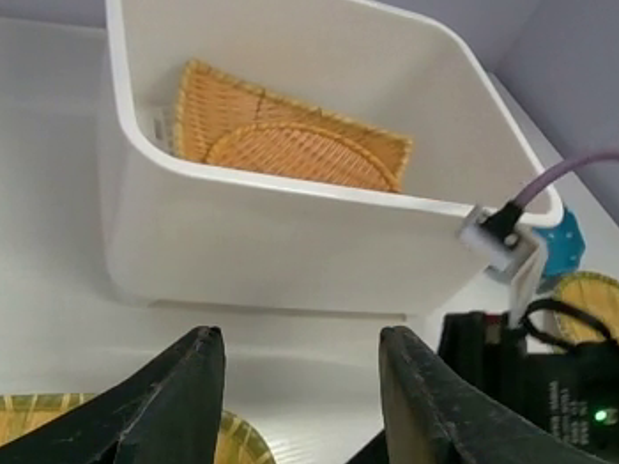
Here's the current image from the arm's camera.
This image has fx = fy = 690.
Prompt: am i right that pixel column 520, row 319 is further from camera than pixel column 147, row 355
Response: No.

Prompt: Distance of pixel column 117, row 282 from camera < 0.23 metres?
Response: No.

Prompt: So how far away from us is pixel column 549, row 96 in this picture? A rough figure will do.
Response: Around 1.02 metres.

Prompt: Tell me which of pixel column 312, row 158 and pixel column 533, row 68 is more distant from the lens.
Response: Pixel column 533, row 68.

Prompt: Depth estimate for pixel column 593, row 394, please. A rough figure will do.
Response: Around 0.32 metres.

